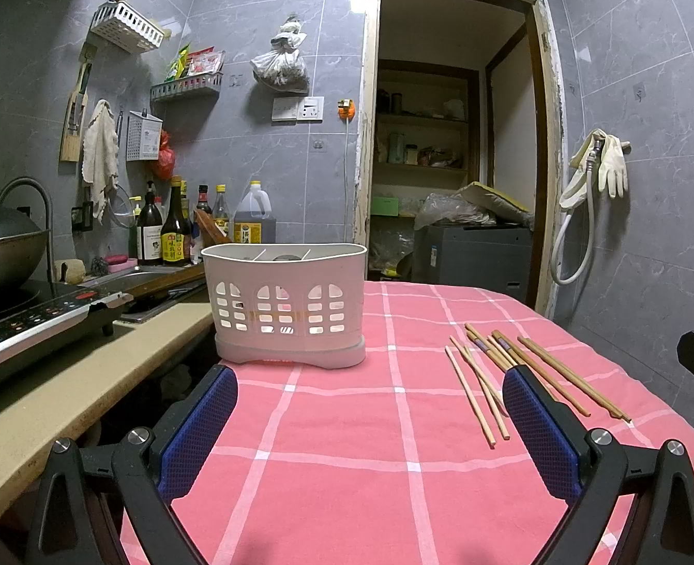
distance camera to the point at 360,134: 0.95 metres.
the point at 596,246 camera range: 0.86 metres.
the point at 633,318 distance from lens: 0.65 metres.
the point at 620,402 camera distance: 0.22 metres.
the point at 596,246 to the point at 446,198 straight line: 0.77 metres.
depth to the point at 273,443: 0.21 metres.
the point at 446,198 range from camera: 1.47 metres.
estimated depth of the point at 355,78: 0.90 metres.
